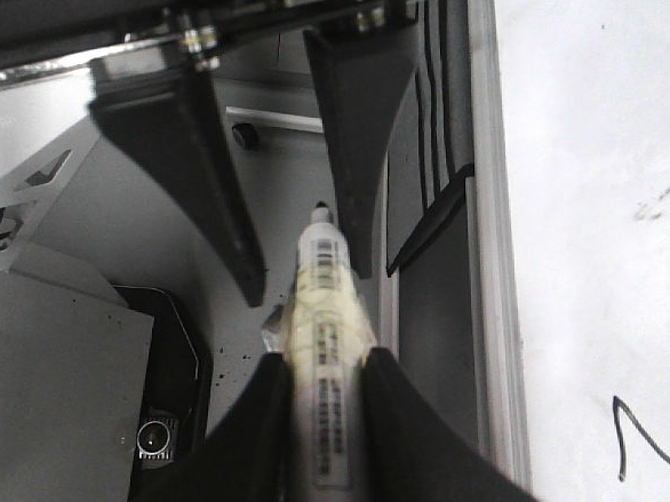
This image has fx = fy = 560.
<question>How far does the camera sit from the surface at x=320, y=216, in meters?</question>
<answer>Around 0.161m</answer>
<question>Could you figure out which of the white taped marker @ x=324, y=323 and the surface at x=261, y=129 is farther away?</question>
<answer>The surface at x=261, y=129</answer>
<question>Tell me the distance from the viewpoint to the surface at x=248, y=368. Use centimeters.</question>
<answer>Around 110.4cm</answer>
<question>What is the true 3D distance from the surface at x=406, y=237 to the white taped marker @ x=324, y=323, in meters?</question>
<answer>Around 0.529m</answer>
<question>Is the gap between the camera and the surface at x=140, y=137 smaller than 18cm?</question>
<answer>Yes</answer>
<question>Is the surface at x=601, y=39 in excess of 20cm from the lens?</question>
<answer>Yes</answer>
